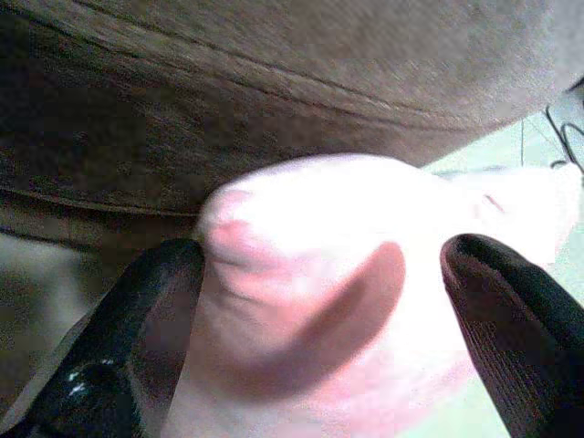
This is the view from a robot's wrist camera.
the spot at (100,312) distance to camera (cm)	7
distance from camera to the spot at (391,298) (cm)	12
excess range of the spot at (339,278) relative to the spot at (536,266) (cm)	4
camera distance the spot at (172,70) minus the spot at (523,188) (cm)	-12
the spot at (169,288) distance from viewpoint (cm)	8
